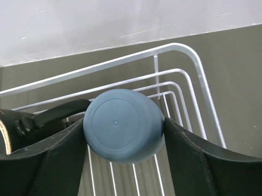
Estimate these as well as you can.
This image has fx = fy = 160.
(1) How wide do my fingers need to spread to hold the pale blue cup at (123,126)?
Solution: approx. 6.0 cm
